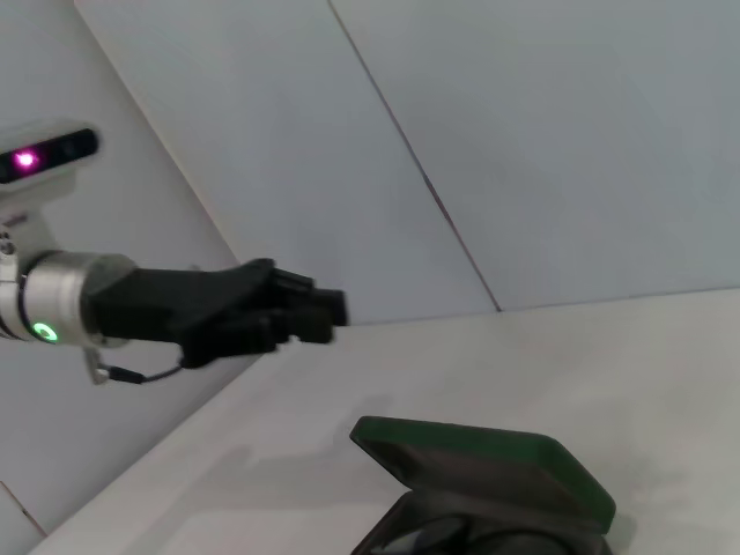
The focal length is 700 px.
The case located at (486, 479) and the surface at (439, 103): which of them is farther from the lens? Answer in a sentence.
Of the case located at (486, 479) and the surface at (439, 103), the one farther from the camera is the surface at (439, 103).
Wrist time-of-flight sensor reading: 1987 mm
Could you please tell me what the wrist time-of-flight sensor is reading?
The wrist time-of-flight sensor is reading 1987 mm.
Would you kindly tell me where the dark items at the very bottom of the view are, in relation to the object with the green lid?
Inside the open case
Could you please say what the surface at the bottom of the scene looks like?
It is a plain, pale, off-white surface with soft shadows on it.
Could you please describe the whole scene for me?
A robot arm with a black gripper reaches in from the left, with a camera-like device showing a pink light mounted above it. Below it, toward the bottom of the view, a dark green case with a hinged lid stands partly open on a pale surface. Plain light grey panels form the background.
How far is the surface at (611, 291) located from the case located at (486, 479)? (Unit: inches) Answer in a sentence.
Measured point to point, the surface at (611, 291) and the case located at (486, 479) are 12.3 in apart.
